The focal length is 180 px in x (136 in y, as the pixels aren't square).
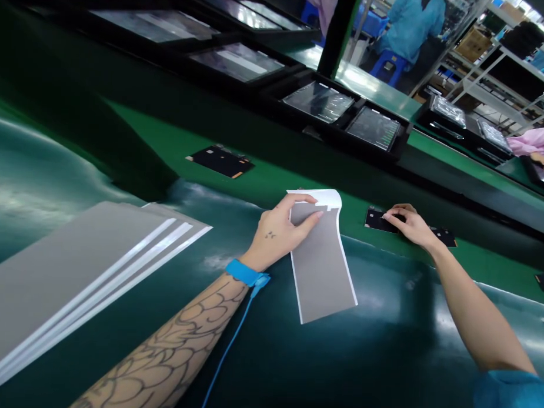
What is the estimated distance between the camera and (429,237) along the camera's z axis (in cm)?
27.9

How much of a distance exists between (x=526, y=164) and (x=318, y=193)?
1208 mm

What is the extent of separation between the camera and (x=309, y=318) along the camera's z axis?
295 mm

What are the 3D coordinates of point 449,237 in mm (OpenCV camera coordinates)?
(432, 123, 342)

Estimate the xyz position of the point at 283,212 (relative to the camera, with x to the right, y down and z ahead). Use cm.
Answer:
(1.6, 1.7, 29.9)

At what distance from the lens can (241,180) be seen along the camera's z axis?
1.377 ft

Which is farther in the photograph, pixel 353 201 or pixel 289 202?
pixel 353 201

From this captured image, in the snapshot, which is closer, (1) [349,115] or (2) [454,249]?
(2) [454,249]

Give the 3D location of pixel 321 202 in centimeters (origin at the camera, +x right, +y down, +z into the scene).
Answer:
(8.3, -0.4, 33.7)

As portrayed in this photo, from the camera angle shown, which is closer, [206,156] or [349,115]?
[206,156]

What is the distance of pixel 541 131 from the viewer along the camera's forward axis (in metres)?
0.476

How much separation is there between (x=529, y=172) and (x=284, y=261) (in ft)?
4.096

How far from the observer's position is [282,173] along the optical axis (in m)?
0.433

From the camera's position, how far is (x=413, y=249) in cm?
33.1

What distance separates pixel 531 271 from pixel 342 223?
0.641 m

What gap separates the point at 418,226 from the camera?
0.990 feet

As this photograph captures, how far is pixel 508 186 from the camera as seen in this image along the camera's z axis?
0.438 meters

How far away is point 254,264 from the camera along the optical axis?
0.295m

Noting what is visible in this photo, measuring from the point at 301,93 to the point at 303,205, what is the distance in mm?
485

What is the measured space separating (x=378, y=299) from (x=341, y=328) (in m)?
0.083

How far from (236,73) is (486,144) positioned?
91.5 centimetres
